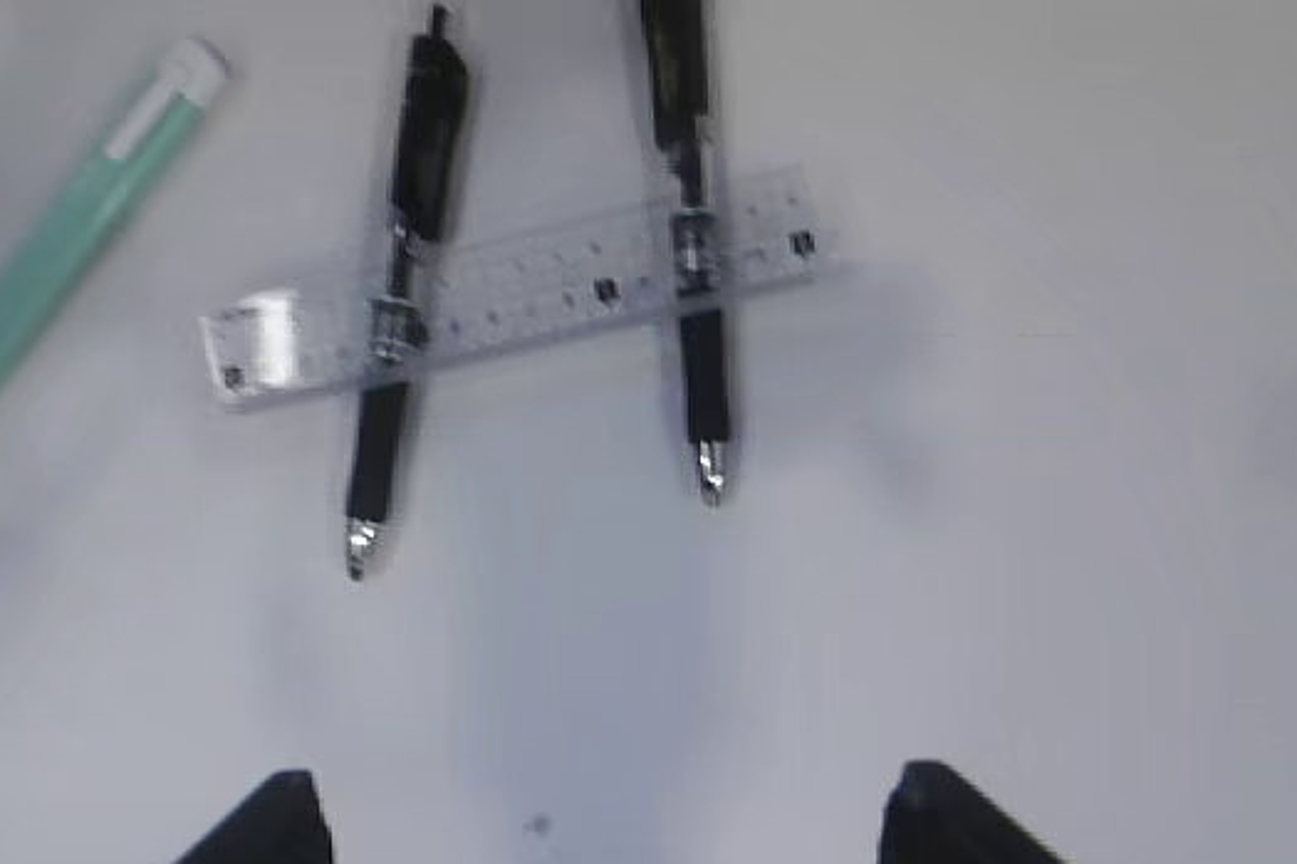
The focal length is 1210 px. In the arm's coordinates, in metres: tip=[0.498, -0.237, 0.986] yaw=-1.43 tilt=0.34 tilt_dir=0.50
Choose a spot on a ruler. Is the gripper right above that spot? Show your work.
Ruler: at (528, 293)
Where the gripper would land: (675, 566)
Error right in the picture ≈ -0.038 m
Error up in the picture ≈ 0.069 m
Picture right, in the arm's axes = (cos(yaw), sin(yaw)) = (cos(-1.43), sin(-1.43)) = (0.140, -0.990)
Picture up, in the arm's axes = (-sin(yaw), cos(yaw)) = (0.990, 0.140)
Move = error right × picture right + error up × picture up = -0.038 × (0.140, -0.990) + 0.069 × (0.990, 0.140) = (0.063, 0.047) m
Goal = tip + move = (0.498, -0.237) + (0.063, 0.047) = (0.561, -0.190) m
Length of the move = √(0.063² + 0.047²) = 0.079 m
Lined up (within 0.02 m)? 0.079 ≥ 0.02, so no
